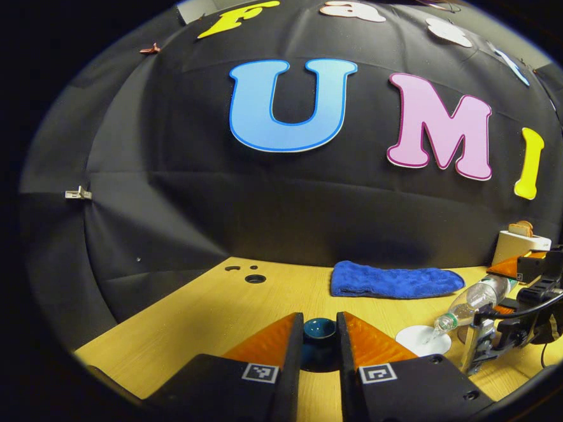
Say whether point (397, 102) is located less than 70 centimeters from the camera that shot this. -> yes
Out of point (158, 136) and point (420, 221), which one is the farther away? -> point (158, 136)
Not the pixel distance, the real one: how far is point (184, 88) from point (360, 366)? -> approximately 70.4 centimeters
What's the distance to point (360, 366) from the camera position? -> approximately 6.0 centimeters
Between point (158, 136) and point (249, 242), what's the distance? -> approximately 47.0 centimeters
